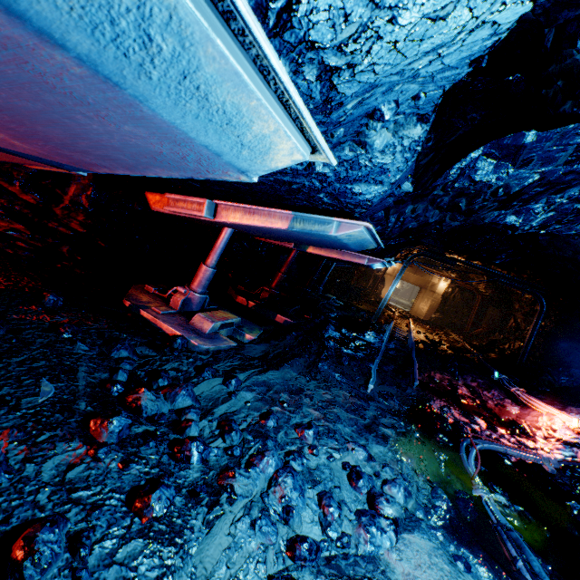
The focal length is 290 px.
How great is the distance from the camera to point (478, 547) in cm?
251

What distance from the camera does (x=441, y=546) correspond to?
234 centimetres

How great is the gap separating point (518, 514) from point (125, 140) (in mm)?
4934

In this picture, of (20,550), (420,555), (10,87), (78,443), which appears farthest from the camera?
(420,555)

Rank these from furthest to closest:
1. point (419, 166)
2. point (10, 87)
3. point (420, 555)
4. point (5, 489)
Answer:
point (419, 166)
point (420, 555)
point (5, 489)
point (10, 87)

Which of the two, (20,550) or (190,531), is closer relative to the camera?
(20,550)

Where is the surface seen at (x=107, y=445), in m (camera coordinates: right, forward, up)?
(-1.18, 1.88, -1.01)

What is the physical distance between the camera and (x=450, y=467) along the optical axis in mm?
3705

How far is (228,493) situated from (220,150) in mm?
2160

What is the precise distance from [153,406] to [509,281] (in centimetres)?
1243

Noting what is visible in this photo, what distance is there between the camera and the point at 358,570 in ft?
6.29

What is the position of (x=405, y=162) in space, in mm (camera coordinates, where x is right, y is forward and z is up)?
(928, 2328, 1022)

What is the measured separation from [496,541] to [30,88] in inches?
176

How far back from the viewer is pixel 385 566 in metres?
2.01

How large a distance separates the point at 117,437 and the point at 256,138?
2.13 m

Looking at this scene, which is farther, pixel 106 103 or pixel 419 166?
pixel 419 166

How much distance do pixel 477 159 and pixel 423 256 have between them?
8.36 m

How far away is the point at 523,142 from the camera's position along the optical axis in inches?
143

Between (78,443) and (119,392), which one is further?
(119,392)

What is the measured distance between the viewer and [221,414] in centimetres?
285

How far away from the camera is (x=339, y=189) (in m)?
2.65

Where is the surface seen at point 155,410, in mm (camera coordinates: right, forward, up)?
(-1131, 2438, -1009)

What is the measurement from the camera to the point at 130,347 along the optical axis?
3078 millimetres
